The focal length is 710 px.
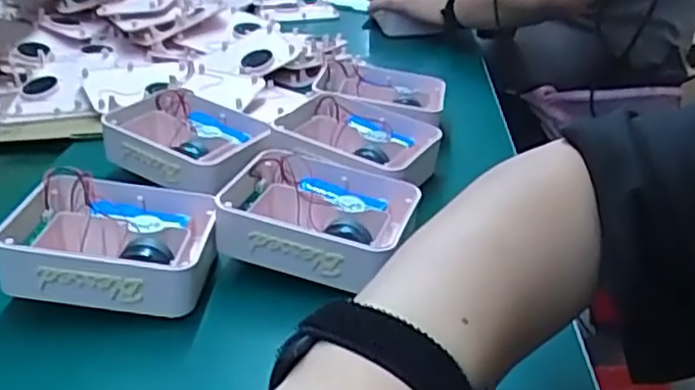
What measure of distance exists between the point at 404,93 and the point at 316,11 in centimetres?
50.2

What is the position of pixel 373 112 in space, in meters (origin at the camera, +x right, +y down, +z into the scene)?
(0.023, -0.074, 0.635)

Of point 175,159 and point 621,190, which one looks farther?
point 175,159

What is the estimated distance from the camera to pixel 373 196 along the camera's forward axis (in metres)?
0.521

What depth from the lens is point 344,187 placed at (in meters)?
0.530

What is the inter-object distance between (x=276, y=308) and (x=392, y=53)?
596 mm

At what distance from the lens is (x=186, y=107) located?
25.41 inches

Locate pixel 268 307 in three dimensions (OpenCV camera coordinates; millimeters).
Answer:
(-52, 75, 469)

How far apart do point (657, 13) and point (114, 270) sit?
0.737 metres

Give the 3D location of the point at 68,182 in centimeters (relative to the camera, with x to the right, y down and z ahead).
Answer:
(-19.9, -0.9, 50.5)

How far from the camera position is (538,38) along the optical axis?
36.83 inches

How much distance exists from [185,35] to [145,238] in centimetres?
52.5

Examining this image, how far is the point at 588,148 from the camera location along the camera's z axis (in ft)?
1.035

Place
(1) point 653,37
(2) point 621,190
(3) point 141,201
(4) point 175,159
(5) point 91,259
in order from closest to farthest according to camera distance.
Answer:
(2) point 621,190
(5) point 91,259
(3) point 141,201
(4) point 175,159
(1) point 653,37

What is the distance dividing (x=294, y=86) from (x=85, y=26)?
32.0cm

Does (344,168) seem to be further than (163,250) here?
Yes

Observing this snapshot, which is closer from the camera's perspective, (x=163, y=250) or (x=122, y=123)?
(x=163, y=250)

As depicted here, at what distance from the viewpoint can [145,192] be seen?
1.658 feet

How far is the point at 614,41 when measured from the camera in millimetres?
876

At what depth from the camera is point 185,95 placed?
0.640 meters

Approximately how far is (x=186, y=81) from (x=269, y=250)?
388 millimetres

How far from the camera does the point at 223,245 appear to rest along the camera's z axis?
0.481 meters

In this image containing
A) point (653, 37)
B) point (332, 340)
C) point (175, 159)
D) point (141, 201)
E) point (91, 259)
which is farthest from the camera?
point (653, 37)
